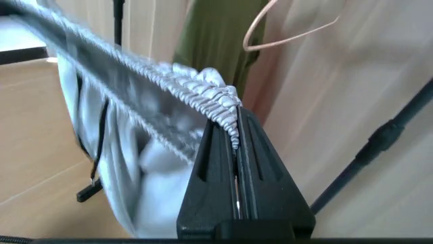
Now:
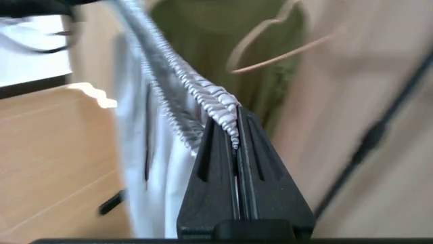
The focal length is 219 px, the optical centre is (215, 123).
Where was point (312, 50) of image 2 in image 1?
[316, 36]
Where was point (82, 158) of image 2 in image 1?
[59, 141]
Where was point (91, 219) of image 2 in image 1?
[69, 206]
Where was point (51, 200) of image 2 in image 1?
[22, 187]
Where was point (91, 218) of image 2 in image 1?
[69, 205]
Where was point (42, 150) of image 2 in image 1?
[12, 130]
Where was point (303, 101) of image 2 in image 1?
[301, 91]
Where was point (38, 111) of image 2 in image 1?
[8, 87]
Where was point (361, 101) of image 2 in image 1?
[362, 94]
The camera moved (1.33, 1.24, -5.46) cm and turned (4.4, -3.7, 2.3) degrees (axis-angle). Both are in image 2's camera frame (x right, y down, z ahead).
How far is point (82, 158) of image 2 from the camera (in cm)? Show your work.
In image 1: (59, 141)
Lens distortion: small
Corrected for the turn = (59, 141) rotated by (-4.4, 3.7, -2.3) degrees = (79, 163)
Shift in y = 163 - 158 = 5 px, too small to triangulate
Estimated depth: about 114.0 cm
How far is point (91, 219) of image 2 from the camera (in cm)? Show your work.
In image 1: (69, 206)
Lens distortion: small
Corrected for the turn = (69, 206) rotated by (-4.4, 3.7, -2.3) degrees = (88, 228)
Shift in y = 228 - 219 = 9 px, too small to triangulate
Estimated depth: about 92.1 cm
